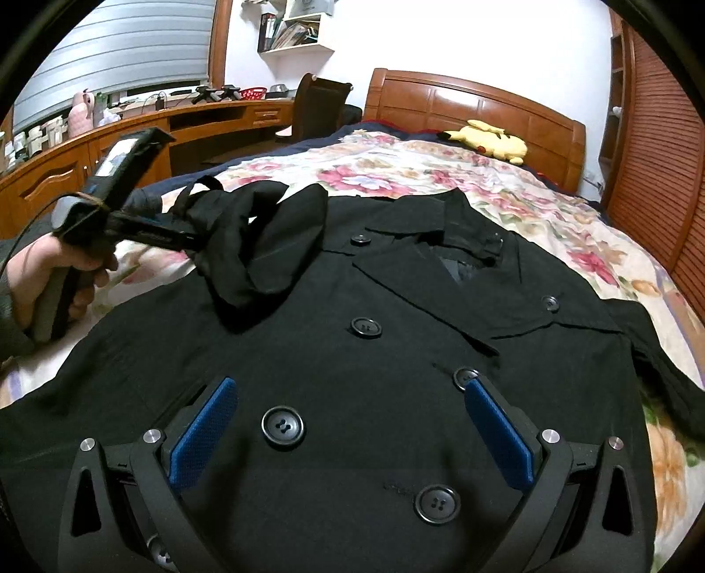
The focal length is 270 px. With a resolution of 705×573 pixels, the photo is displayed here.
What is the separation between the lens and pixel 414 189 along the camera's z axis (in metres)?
0.562

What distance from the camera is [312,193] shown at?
0.273 m

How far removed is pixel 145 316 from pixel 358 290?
17.6 cm

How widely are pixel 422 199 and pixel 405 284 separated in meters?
0.215

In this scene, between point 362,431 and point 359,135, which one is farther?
point 359,135

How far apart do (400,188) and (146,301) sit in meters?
0.523

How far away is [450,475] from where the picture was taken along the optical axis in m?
0.112

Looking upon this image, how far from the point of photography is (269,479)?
0.107m

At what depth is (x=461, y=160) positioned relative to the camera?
1.094 m

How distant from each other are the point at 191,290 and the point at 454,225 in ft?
1.093

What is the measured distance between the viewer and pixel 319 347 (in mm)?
180

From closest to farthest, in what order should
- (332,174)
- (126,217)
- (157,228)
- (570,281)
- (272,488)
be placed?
(272,488) → (126,217) → (157,228) → (570,281) → (332,174)

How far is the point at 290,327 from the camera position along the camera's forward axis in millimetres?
191

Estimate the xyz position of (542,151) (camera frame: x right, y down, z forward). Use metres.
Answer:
(1.154, -0.876, 1.127)

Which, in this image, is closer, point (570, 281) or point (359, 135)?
point (570, 281)

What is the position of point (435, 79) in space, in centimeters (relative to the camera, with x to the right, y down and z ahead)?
(54.7, -138.0, 122.5)

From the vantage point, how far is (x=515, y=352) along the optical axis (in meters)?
0.188

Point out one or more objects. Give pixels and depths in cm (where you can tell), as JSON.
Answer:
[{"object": "wooden desk", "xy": [55, 182]}, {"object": "yellow plush toy", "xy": [489, 141], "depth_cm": 111.9}, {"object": "chair", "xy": [320, 104], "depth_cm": 106.3}, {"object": "wooden headboard", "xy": [476, 104], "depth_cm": 118.7}, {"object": "black coat", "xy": [397, 353], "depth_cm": 18.3}]
